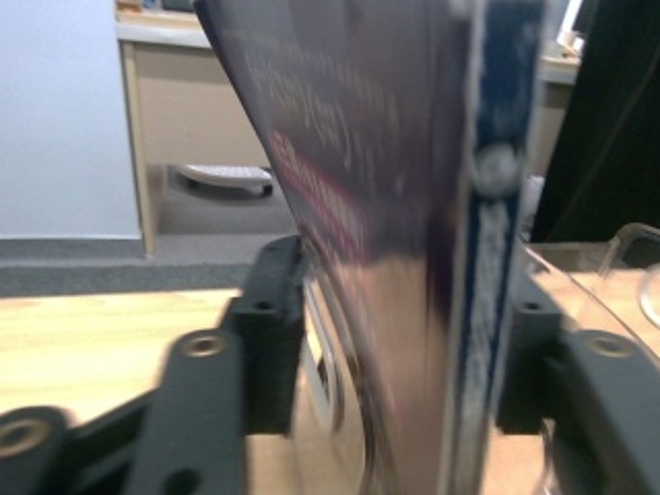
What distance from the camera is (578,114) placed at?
4.512 feet

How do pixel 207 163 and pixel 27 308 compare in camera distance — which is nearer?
pixel 27 308

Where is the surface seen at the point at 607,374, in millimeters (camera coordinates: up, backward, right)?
(-19, -65, 41)

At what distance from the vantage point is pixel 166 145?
138.7 cm

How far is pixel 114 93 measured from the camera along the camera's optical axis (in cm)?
126.4

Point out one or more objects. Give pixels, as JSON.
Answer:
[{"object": "book", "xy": [399, 238]}]

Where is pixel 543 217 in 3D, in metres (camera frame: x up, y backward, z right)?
(0.103, -1.532, 0.733)

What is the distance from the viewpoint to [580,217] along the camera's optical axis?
1.449m

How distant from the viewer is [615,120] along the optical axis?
1307mm

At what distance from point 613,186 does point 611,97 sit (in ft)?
0.884

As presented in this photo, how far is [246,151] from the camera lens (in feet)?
4.765

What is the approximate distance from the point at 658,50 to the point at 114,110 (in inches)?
59.98

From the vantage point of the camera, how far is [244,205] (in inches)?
76.40

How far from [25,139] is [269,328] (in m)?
1.502

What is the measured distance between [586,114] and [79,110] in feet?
4.925

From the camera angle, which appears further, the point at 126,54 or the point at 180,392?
the point at 126,54

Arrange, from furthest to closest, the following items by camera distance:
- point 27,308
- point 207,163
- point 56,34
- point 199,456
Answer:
point 207,163, point 56,34, point 27,308, point 199,456

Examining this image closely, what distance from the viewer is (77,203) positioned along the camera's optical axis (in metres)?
1.399
